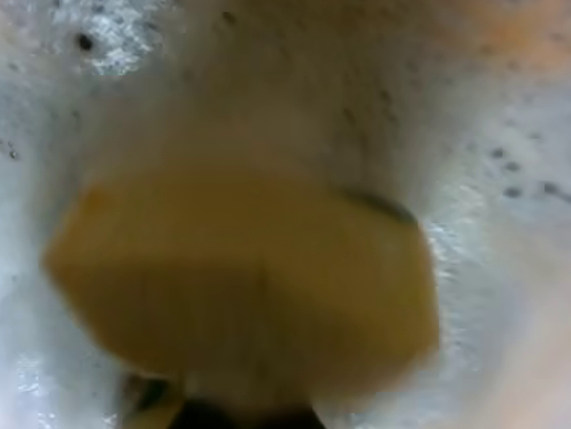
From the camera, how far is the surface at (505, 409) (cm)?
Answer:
Around 10.7 centimeters.
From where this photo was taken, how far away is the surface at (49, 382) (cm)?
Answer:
Around 9.1 centimeters.
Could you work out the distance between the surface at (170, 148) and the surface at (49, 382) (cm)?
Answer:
Around 6.3 centimeters.
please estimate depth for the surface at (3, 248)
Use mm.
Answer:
Around 74 millimeters.
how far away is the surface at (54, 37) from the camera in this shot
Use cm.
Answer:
Around 5.7 centimeters.
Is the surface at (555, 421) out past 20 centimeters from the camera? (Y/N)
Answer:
N.
